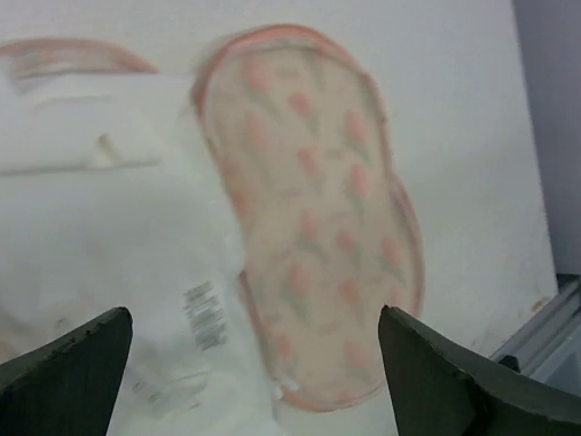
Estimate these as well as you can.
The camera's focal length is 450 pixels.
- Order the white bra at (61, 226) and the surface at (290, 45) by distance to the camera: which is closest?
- the white bra at (61, 226)
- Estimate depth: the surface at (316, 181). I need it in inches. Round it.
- about 14 in
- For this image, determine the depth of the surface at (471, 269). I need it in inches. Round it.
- about 19 in
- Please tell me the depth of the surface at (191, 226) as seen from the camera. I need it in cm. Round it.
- about 25 cm
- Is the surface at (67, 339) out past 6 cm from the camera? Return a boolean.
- true
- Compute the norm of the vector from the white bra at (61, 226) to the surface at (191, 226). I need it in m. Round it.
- about 0.07 m
